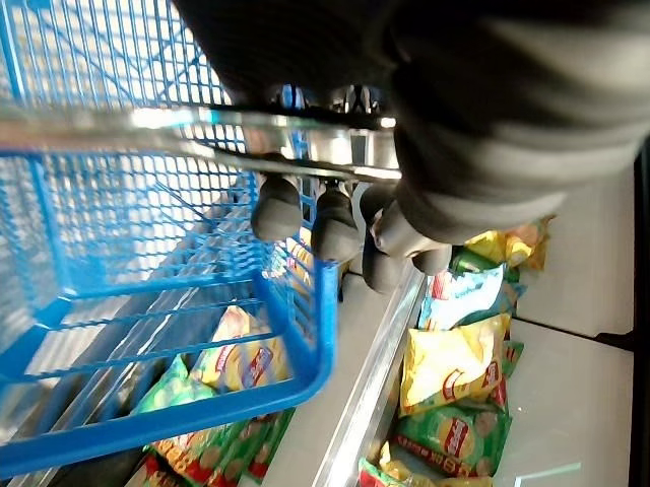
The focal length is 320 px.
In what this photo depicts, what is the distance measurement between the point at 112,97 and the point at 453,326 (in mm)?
617

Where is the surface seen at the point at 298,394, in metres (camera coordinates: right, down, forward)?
(-0.022, 0.085, 0.207)

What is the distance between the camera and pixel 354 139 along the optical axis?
0.373 feet

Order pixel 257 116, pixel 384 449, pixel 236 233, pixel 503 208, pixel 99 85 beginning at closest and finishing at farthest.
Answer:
pixel 503 208 < pixel 257 116 < pixel 99 85 < pixel 236 233 < pixel 384 449

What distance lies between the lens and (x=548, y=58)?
43 mm

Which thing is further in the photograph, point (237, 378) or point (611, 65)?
point (237, 378)

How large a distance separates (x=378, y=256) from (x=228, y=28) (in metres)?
0.083

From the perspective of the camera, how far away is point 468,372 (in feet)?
1.857

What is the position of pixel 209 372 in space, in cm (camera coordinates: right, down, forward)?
(-23.7, 21.5, 62.3)

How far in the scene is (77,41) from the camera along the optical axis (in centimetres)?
23.8

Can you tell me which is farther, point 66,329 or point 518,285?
point 518,285

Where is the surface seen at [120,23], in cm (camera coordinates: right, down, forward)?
(-15.6, -17.7, 23.6)

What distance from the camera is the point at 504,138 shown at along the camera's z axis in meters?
0.054

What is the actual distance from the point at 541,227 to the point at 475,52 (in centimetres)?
78.2

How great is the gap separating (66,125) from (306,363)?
0.178 metres

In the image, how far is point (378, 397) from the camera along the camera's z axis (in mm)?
491

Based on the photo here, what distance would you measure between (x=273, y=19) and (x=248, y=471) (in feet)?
2.576

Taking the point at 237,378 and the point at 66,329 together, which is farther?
the point at 237,378

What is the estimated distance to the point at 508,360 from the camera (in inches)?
26.62

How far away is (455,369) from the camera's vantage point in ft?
1.861

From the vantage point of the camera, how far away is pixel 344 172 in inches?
4.59

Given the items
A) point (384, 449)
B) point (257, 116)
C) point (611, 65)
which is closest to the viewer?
point (611, 65)

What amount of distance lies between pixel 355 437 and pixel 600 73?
0.503m
